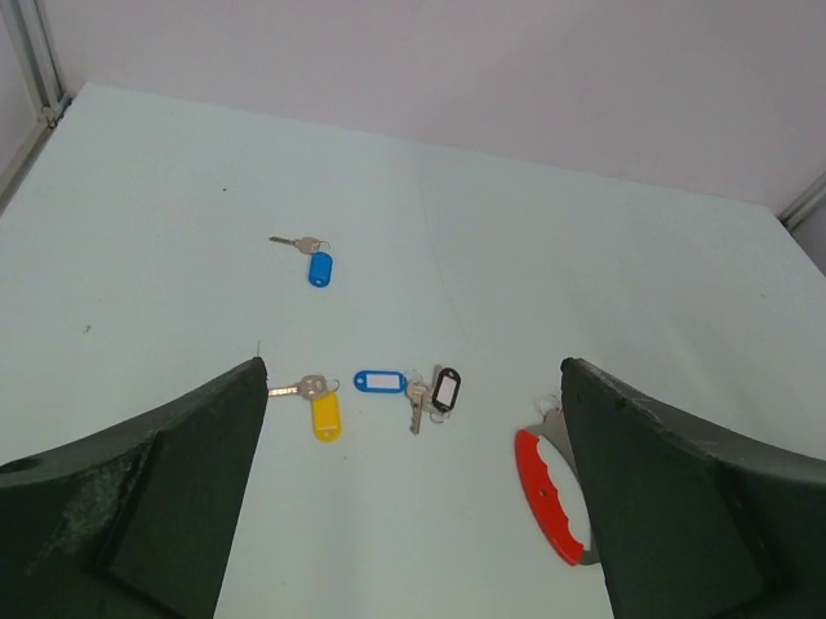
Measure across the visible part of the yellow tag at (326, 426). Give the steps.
Real span ≈ 3.9 cm
Edge pixels: (323, 397), (329, 442)
Span in pixels = √((329 - 323)² + (442 - 397)²) = 45 px
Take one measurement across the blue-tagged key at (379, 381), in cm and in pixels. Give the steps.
Real span ≈ 4.8 cm
Edge pixels: (354, 381), (407, 381)
Span in pixels = 407 - 354 = 53 px
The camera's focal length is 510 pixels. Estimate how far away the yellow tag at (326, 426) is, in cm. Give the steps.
Depth = focal length · real span / span in pixels = 510 · 3.9 / 45 = 44.2 cm
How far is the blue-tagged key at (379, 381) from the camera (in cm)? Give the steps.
Depth = focal length · real span / span in pixels = 510 · 4.8 / 53 = 46.2 cm
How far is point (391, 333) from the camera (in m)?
0.498
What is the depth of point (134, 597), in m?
0.082
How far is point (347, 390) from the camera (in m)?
0.445
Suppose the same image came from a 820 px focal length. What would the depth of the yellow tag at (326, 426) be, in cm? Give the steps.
Depth = focal length · real span / span in pixels = 820 · 3.9 / 45 = 71.1 cm
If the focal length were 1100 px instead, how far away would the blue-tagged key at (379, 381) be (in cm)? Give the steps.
Depth = focal length · real span / span in pixels = 1100 · 4.8 / 53 = 99.6 cm
